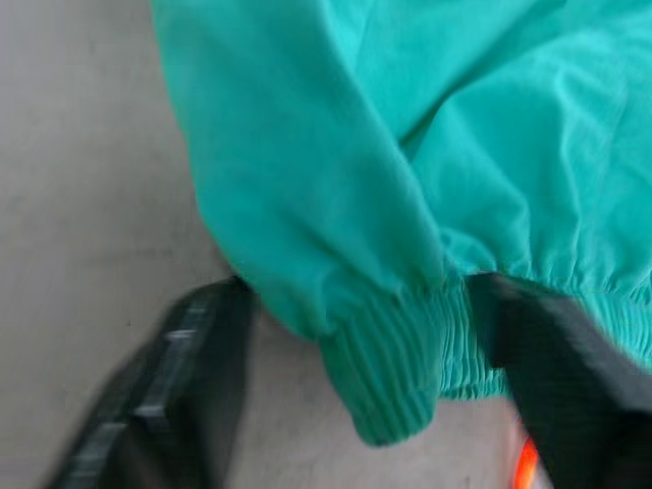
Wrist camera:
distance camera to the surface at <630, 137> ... 4.6 inches
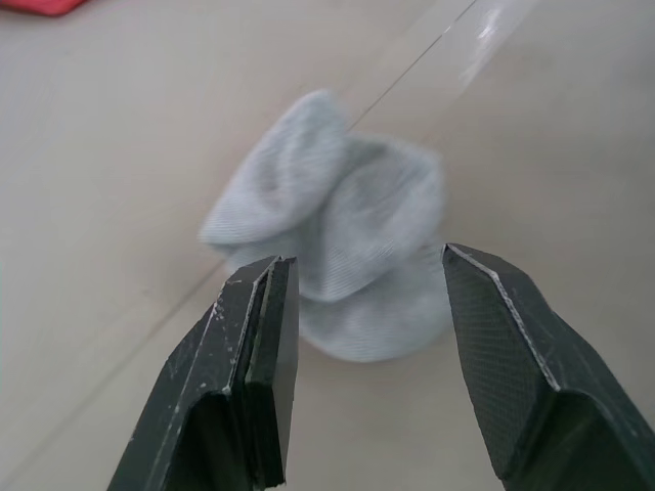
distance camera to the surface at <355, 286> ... 5.7 inches
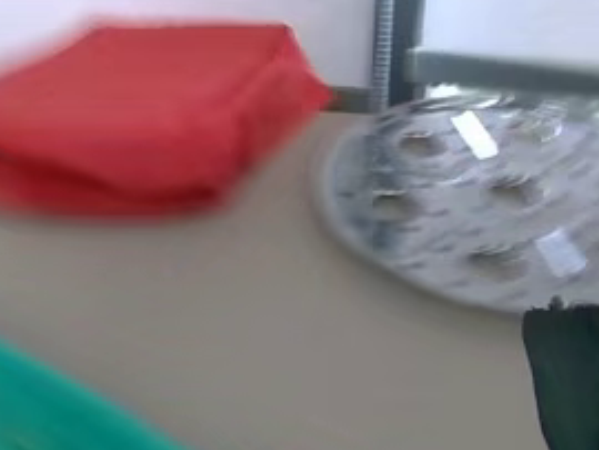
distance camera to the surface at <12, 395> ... 13.4 inches
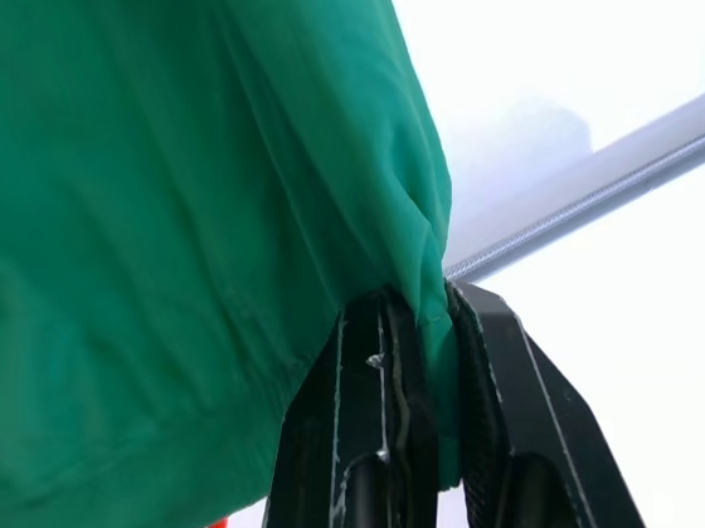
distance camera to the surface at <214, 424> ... 4.4 inches
